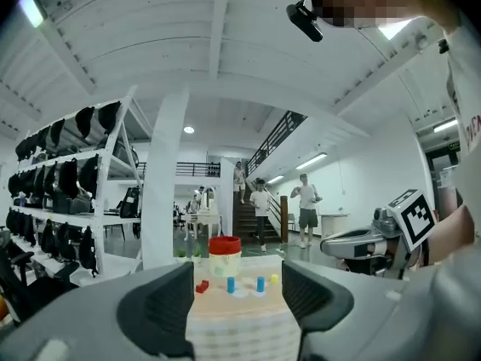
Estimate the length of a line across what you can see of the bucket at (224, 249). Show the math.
True size ≈ 16.2 cm
Edges: (209, 257), (240, 257)
Size in pixels = 240 − 209 = 31 px
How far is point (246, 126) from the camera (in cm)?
663.0
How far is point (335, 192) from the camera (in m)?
3.02
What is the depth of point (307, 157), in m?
3.67
